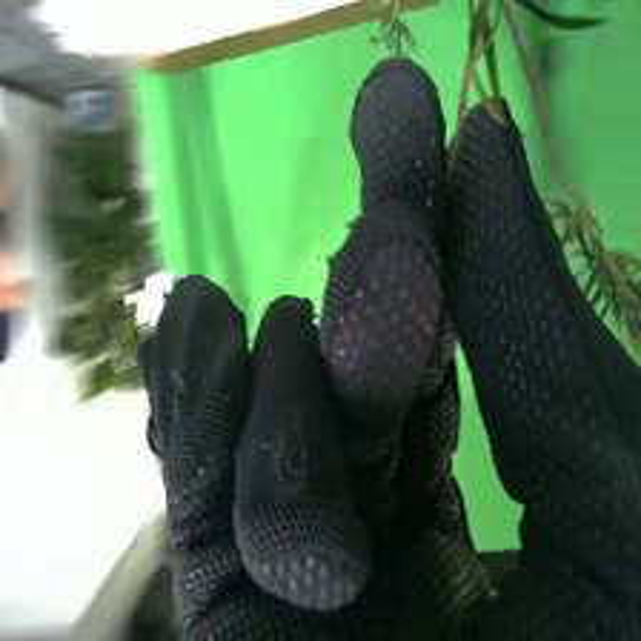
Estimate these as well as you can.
Input: Which of the two, pixel x=98, y=210 or pixel x=193, y=201, is further from the camera? Return JSON.
Output: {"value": "pixel x=98, y=210"}
Input: Looking at this photo, what's the depth of pixel x=87, y=299 in centimeters? Return JSON.
Output: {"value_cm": 243}
Input: Next: pixel x=164, y=559 or pixel x=107, y=570, which is closer to the camera? Return JSON.
Output: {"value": "pixel x=107, y=570"}
Input: Guess how far pixel x=510, y=78 is from the lens. Answer in centimeters. Return JSON.
Output: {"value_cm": 111}
Input: Depth of pixel x=178, y=253 from the viewer in centimeters? Return JSON.
Output: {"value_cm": 124}
